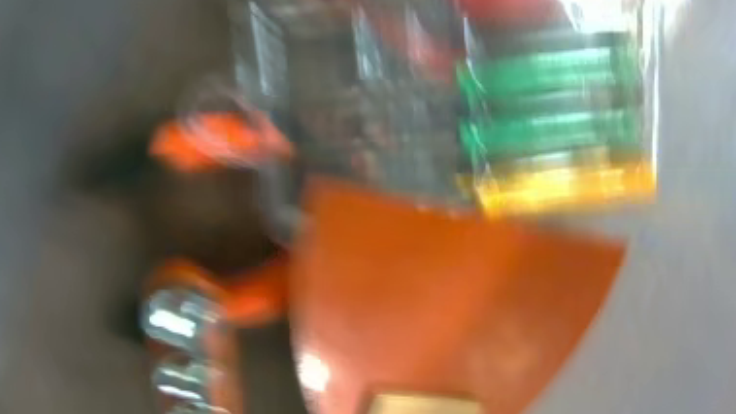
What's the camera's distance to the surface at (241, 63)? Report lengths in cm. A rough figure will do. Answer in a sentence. Relative to the camera, the surface at (241, 63) sits at a depth of 20 cm.
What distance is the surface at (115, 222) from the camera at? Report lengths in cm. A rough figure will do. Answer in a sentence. Along the camera's viewing axis, the surface at (115, 222) is 19 cm out.
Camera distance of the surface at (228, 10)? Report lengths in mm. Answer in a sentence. The depth of the surface at (228, 10) is 196 mm.
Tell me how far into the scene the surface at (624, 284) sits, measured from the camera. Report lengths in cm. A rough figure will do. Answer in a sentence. The distance from the camera to the surface at (624, 284) is 23 cm.
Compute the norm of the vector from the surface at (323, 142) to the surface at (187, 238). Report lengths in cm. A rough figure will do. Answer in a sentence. The surface at (323, 142) and the surface at (187, 238) sit about 6 cm from each other.
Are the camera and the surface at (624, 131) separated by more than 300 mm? no
